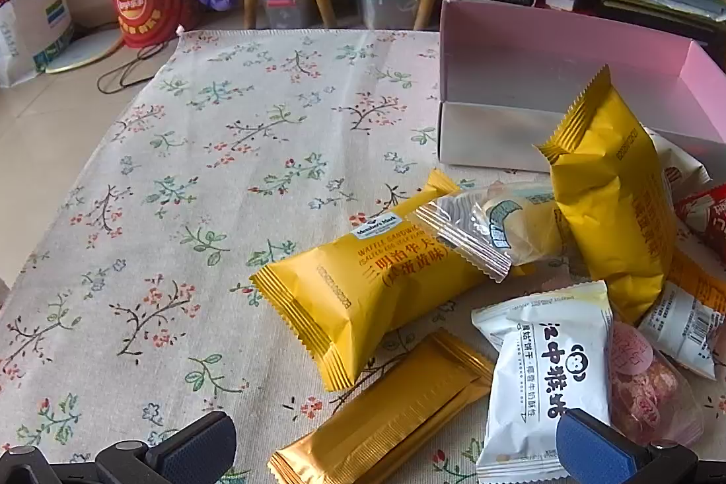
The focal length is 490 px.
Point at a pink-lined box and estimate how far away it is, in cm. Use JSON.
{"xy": [515, 68], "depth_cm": 38.8}
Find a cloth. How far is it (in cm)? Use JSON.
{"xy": [262, 142], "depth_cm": 33.1}
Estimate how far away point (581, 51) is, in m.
0.406
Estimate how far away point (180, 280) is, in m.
0.257
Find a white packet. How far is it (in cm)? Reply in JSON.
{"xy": [552, 339], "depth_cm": 19.4}
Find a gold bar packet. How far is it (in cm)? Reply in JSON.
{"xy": [331, 467], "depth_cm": 18.5}
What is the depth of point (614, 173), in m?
0.179
